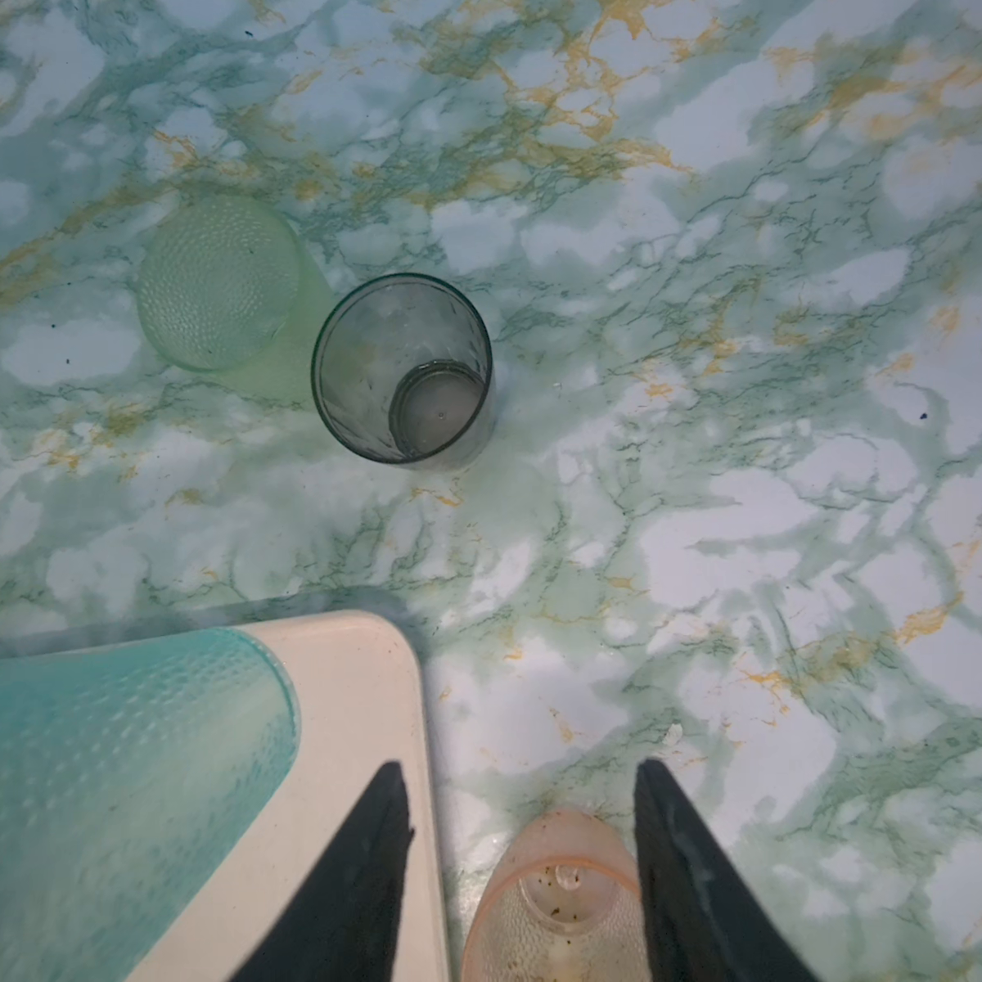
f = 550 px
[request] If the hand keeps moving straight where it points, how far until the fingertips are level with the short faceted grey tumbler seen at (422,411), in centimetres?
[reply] 21.5 cm ahead.
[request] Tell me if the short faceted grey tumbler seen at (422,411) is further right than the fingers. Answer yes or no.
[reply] No
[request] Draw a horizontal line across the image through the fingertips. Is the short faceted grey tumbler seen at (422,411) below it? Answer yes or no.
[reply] No.
